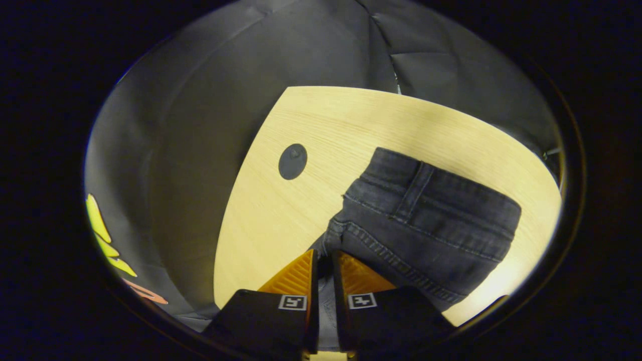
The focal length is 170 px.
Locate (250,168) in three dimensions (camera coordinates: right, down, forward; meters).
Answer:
(-0.143, -0.036, 0.296)

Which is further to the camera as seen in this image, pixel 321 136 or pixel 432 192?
pixel 321 136

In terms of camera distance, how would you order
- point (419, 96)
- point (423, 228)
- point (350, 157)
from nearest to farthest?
point (423, 228)
point (350, 157)
point (419, 96)

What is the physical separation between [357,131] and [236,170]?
10.83 inches

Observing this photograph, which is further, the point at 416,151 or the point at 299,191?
the point at 299,191

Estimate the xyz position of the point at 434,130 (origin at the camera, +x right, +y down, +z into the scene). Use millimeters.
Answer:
(111, -61, 121)

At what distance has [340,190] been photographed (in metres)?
0.173

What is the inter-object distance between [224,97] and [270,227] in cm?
27.6

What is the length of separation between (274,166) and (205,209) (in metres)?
0.213

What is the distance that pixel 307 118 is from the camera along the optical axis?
228 mm

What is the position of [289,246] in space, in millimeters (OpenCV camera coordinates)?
(-44, 97, 201)

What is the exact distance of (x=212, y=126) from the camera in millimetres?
226

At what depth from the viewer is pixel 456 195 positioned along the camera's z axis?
96mm

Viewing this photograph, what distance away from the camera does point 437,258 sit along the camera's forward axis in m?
0.089

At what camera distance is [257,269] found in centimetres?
23.7

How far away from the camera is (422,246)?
100 mm

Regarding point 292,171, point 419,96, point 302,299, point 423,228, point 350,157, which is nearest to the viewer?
point 302,299

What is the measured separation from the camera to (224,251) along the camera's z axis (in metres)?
0.326

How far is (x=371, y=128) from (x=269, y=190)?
0.598ft

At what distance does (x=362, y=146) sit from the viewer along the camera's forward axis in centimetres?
16.7

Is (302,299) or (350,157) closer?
(302,299)

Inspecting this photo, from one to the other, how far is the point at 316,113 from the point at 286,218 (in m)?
0.180

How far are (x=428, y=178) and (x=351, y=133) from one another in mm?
105
